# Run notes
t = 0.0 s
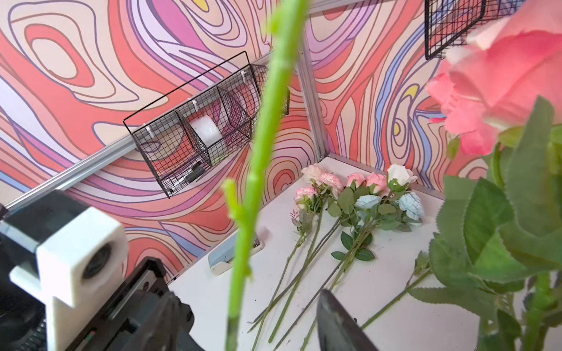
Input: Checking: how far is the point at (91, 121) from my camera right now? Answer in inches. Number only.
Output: 19.1
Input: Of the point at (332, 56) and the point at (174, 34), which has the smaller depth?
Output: point at (174, 34)
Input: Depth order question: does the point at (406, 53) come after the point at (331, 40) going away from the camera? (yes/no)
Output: No.
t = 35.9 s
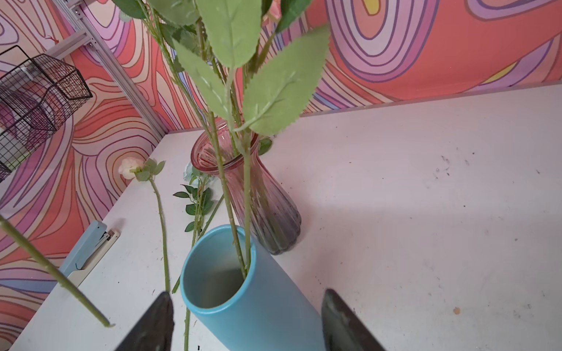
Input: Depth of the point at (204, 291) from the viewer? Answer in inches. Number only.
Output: 8.8
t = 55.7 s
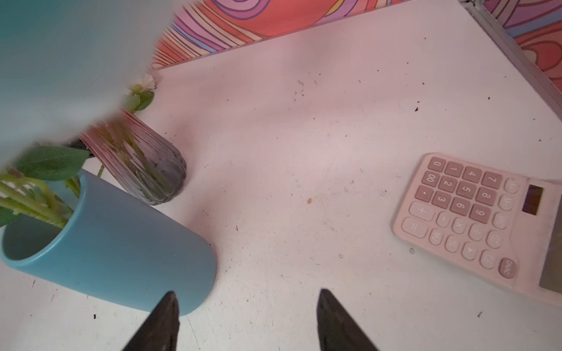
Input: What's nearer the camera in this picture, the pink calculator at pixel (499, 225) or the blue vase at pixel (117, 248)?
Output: blue vase
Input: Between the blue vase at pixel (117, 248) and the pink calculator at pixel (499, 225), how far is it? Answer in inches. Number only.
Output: 14.4
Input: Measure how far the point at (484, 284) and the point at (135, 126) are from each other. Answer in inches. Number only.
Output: 17.3
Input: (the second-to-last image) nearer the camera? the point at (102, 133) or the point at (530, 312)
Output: point at (530, 312)
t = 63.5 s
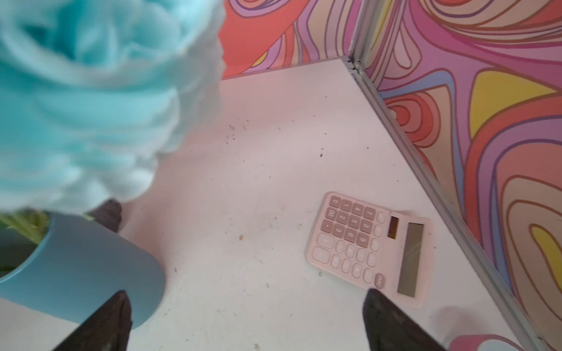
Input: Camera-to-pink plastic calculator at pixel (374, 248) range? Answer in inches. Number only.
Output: 14.7
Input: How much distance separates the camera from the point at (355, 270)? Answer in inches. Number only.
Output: 14.1
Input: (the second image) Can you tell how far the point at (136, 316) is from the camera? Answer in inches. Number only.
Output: 17.2
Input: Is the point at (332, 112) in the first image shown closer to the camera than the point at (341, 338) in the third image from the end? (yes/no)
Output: No.
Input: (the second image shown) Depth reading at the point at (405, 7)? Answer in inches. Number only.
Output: 19.3
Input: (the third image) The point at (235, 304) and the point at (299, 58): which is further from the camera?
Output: point at (299, 58)
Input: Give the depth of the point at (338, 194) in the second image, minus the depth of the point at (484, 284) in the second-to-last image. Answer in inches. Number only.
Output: 7.4
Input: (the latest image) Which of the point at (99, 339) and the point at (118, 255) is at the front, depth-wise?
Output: point at (99, 339)
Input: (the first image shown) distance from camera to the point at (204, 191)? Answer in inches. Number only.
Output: 28.5
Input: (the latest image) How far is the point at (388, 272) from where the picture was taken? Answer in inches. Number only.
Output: 14.0
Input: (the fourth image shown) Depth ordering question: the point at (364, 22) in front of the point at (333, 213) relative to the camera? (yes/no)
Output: No.
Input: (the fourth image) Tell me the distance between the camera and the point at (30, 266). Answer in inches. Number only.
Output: 6.5
